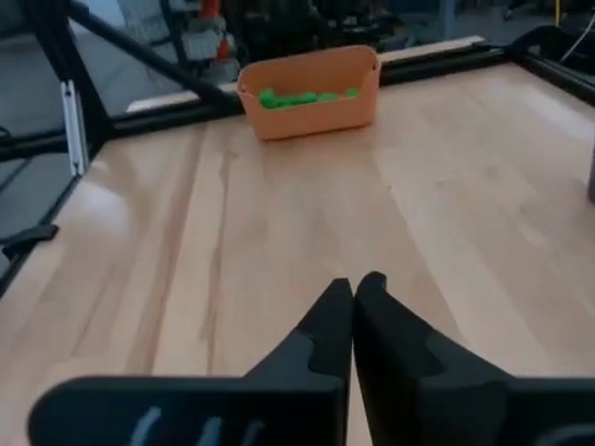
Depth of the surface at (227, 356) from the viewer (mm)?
Approximately 309 mm.

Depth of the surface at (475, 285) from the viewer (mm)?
Approximately 322 mm.

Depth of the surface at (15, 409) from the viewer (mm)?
Approximately 302 mm.

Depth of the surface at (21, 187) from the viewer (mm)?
Approximately 666 mm.

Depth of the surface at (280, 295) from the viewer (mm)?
Approximately 348 mm.

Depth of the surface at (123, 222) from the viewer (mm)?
Approximately 483 mm.

